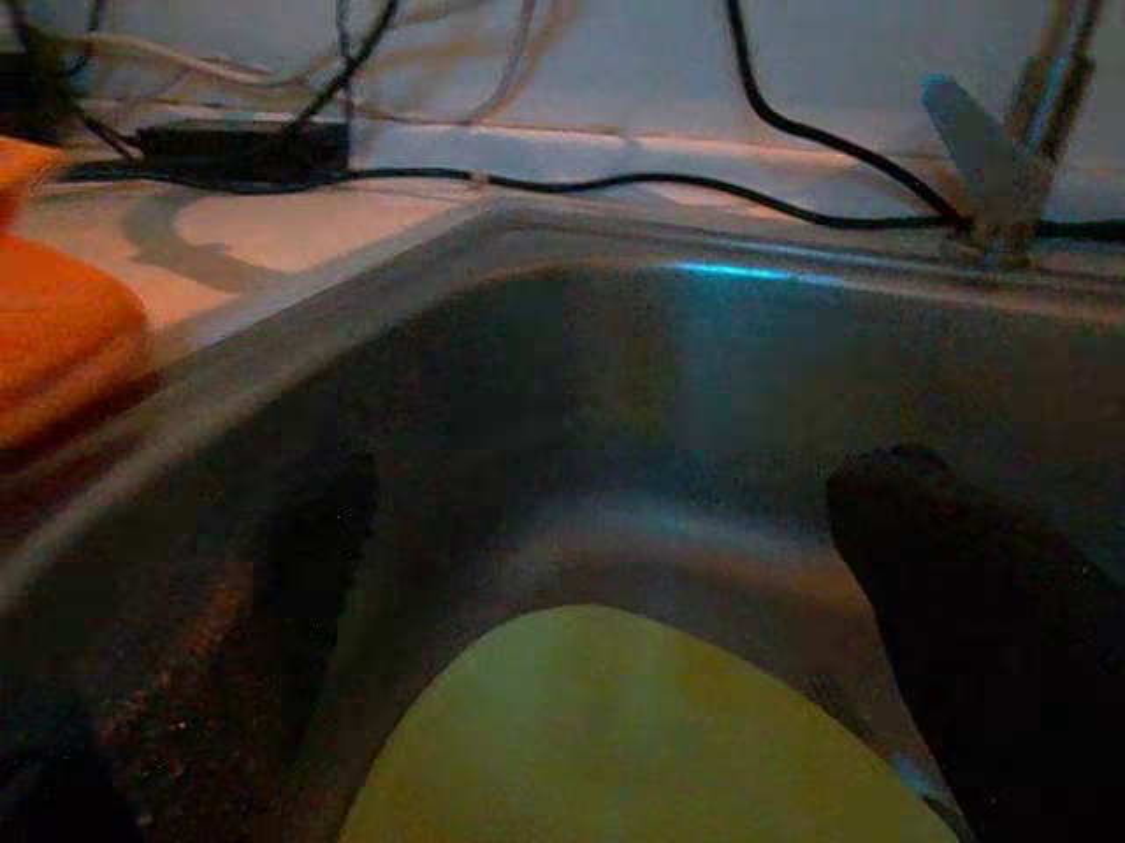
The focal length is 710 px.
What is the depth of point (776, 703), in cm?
29.0
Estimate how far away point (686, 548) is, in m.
0.376
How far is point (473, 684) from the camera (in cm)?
29.7
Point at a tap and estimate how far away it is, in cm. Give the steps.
Pixel: (1006, 158)
Edge pixels: (926, 92), (1065, 140)
Apparent size = √((1065 − 926)² + (140 − 92)²) = 147 px
Real size ≈ 6.6 cm
Depth = focal length × real size / apparent size = 710 × 6.6 / 147 = 31.9 cm
